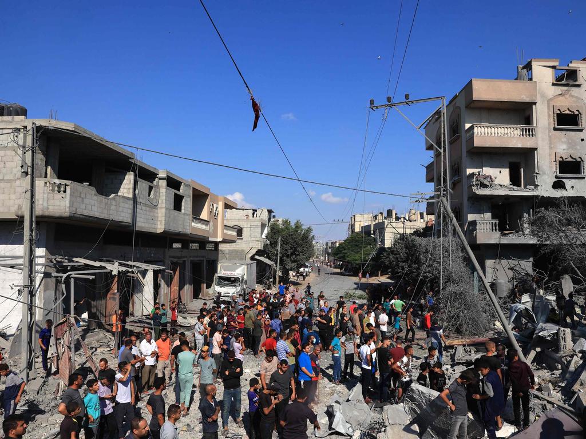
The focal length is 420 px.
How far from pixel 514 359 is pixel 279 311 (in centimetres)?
1010

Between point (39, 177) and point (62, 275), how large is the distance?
10.6 feet

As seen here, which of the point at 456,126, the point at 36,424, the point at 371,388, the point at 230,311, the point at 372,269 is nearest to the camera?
the point at 36,424

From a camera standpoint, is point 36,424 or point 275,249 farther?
point 275,249

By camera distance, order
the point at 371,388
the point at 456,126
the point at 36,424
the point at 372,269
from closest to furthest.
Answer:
the point at 36,424, the point at 371,388, the point at 456,126, the point at 372,269

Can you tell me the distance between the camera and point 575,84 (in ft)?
82.4

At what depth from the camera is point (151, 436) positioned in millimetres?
6398

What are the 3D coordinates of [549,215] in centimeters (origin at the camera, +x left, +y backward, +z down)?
(-1306, -2131, -19)

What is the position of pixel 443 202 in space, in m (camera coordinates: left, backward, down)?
(-4.35, -12.08, -0.50)

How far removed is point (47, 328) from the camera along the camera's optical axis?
11.4 meters

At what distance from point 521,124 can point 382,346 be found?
22303mm

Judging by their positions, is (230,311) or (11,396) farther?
(230,311)

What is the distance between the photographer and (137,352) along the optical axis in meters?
9.28

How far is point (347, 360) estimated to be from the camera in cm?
1086

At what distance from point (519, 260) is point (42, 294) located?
77.4ft

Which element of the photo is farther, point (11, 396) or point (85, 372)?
point (85, 372)

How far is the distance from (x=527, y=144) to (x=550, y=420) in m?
22.9

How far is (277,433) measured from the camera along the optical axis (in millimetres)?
7789

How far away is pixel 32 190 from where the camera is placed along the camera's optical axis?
11.2m

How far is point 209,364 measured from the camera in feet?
26.5

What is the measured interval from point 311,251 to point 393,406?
1371 inches

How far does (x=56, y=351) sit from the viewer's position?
1070cm

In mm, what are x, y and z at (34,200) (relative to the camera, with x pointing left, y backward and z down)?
(6876, -11125, -509)
